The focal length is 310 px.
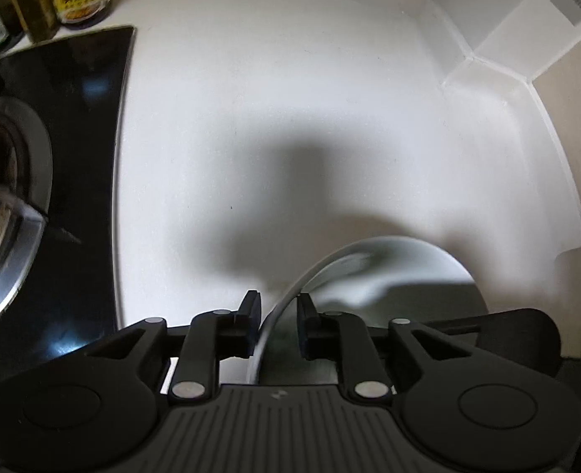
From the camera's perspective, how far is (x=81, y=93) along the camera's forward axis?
19.2cm

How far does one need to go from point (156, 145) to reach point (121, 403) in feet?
0.632

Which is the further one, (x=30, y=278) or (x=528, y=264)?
(x=528, y=264)

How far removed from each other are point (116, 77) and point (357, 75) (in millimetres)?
226

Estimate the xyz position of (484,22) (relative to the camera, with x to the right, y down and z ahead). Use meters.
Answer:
(0.222, -0.237, 0.230)

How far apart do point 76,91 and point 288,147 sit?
0.622ft

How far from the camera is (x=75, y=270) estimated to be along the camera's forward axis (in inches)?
6.58

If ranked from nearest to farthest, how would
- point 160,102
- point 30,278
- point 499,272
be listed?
point 30,278
point 160,102
point 499,272

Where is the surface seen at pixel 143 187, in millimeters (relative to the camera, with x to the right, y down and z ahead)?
(-101, -33, 193)

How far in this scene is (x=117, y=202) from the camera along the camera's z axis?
186mm

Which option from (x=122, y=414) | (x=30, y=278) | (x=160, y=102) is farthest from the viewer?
(x=160, y=102)

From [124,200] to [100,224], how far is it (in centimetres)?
2.4

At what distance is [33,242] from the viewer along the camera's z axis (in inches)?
6.29

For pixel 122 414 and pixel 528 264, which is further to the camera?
pixel 528 264

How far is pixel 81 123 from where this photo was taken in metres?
0.188

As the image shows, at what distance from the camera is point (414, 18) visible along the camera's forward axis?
0.323 meters

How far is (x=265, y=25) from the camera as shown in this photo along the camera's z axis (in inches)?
10.18

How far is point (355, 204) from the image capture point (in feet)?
0.773

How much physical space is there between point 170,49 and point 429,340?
0.284 metres

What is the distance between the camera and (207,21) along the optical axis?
0.241 meters

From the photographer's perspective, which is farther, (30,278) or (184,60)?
(184,60)

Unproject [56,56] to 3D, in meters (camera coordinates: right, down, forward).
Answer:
(-0.222, -0.170, 0.190)

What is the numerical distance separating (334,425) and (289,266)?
0.526 ft
